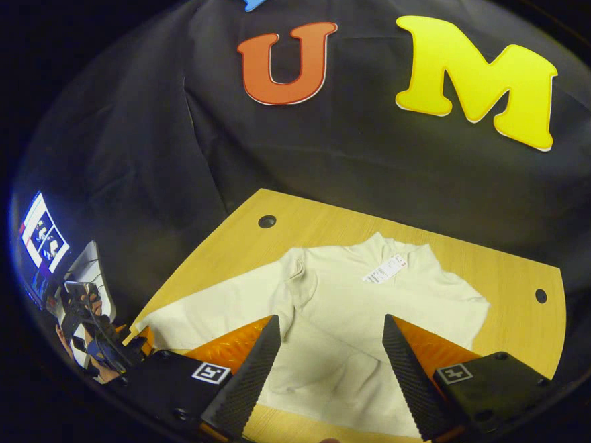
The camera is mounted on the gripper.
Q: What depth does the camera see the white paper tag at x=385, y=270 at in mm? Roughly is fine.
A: 450
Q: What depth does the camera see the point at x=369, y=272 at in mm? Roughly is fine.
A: 455
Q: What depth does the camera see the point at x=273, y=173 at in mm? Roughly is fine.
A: 721
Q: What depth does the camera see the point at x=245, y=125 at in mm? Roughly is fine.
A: 628
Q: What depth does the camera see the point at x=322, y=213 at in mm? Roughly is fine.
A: 648
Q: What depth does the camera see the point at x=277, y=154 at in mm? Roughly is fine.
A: 647
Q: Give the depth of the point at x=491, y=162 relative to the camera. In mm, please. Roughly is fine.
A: 315
